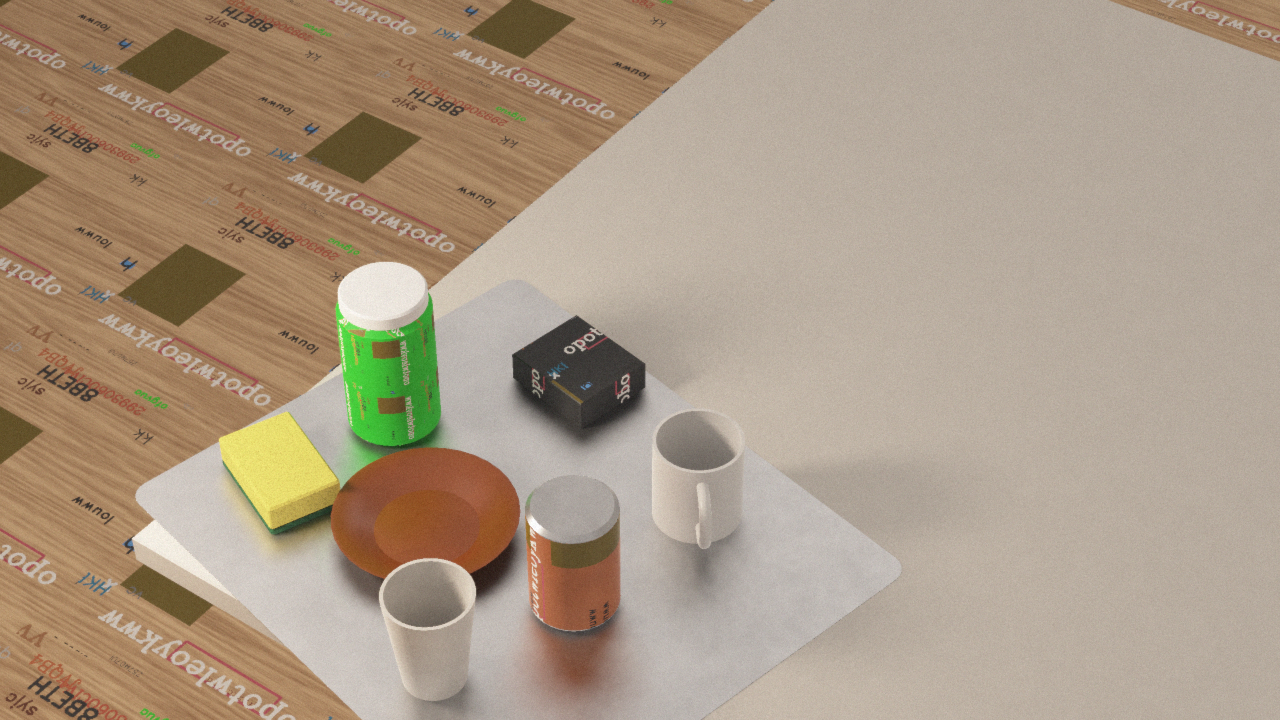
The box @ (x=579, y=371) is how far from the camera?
2.06 meters

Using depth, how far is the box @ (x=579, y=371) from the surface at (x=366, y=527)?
0.24 meters

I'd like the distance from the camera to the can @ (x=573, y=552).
1.81 meters

